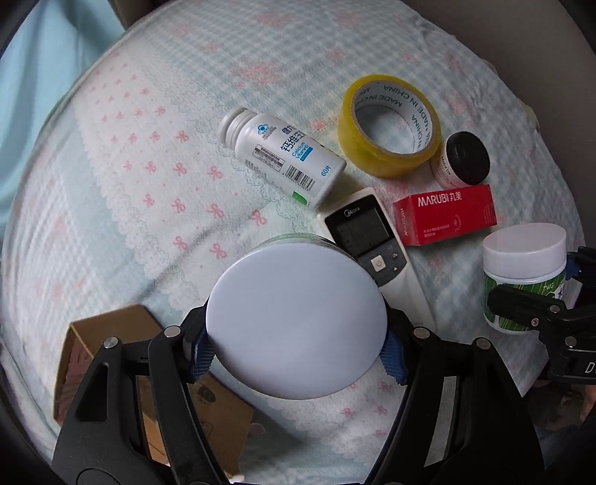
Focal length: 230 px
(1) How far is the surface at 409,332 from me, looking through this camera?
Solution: 7.5cm.
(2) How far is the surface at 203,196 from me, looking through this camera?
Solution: 21.1cm.
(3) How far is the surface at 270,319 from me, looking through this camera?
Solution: 7.8cm.
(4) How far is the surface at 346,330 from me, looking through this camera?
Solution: 7.8cm.
